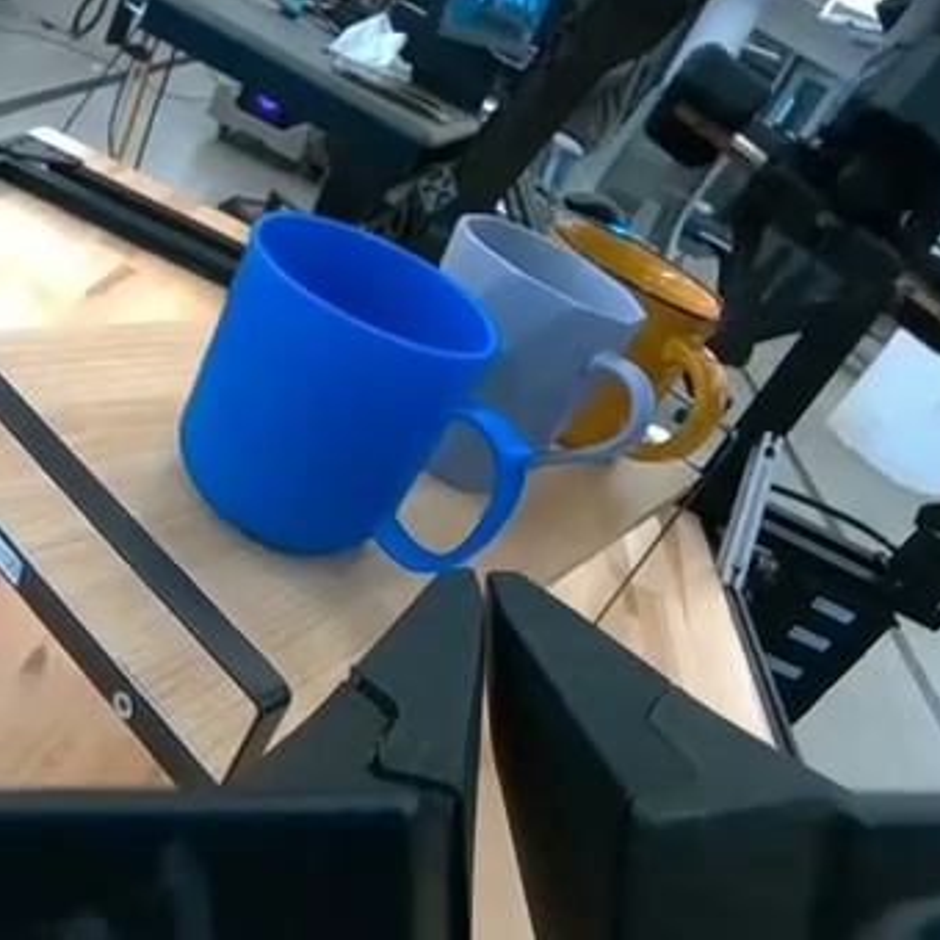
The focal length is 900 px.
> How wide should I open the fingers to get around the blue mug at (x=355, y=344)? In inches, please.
4.2 in
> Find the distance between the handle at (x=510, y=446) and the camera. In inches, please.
10.5 in
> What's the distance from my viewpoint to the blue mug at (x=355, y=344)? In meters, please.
0.257 m
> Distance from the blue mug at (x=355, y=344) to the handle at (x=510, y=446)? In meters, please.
0.055 m
